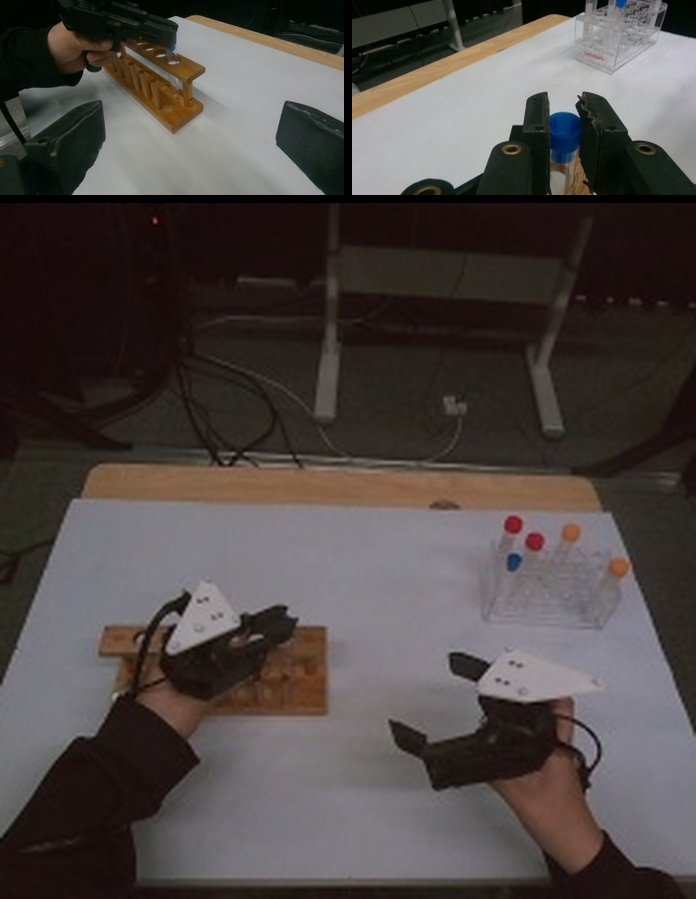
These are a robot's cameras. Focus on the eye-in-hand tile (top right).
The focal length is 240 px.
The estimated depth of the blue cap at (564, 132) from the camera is 8.8cm.
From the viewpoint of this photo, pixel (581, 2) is 111.9cm away.
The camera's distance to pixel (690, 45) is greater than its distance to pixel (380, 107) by 8.9cm.
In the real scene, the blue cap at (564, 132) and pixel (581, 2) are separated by 116.0cm, point to point.
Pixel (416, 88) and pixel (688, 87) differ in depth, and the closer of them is pixel (688, 87).
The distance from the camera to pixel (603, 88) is 33.2cm.
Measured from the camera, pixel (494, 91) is 34.2cm away.
